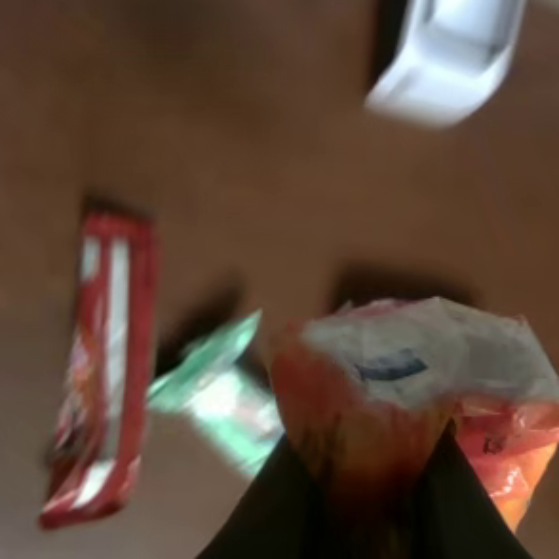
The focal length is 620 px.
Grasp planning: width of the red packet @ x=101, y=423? 4.5 cm
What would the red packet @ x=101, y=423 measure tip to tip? 17.1 cm
